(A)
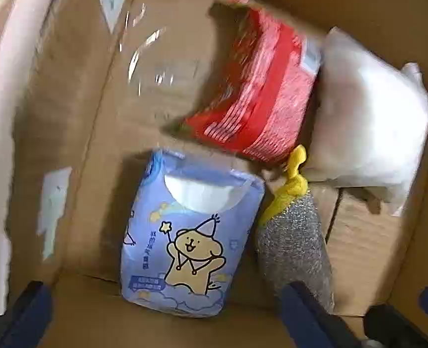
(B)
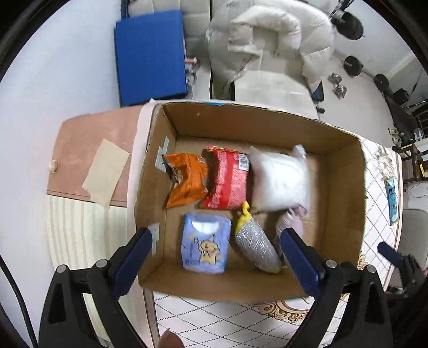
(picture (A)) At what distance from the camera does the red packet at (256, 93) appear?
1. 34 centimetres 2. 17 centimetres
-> 2
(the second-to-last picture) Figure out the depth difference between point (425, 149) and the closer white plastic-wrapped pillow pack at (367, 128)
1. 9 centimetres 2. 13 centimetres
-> 1
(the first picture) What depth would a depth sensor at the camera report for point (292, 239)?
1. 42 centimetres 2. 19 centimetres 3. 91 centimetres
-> 2
